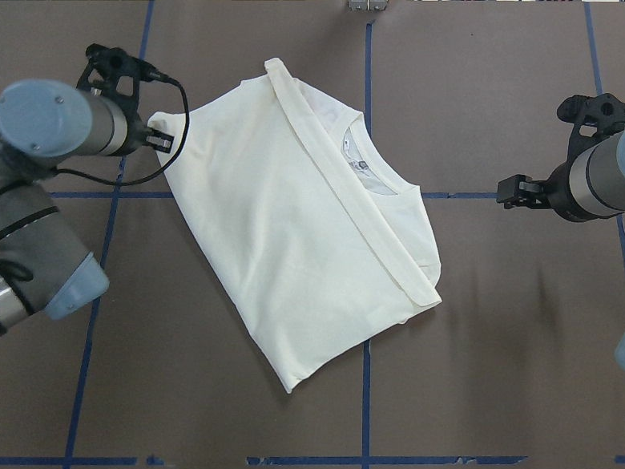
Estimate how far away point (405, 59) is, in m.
0.993
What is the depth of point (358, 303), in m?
0.818
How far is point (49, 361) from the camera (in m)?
0.800
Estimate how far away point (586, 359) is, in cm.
80.9
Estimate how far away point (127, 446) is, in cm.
75.9
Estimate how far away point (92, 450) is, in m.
0.759
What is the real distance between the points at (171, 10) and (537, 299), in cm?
82.2
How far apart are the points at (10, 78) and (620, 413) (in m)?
1.130
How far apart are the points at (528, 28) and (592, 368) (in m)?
0.621
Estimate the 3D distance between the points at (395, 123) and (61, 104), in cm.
52.5
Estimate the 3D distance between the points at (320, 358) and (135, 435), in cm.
27.0
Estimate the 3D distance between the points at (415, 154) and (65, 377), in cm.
62.3
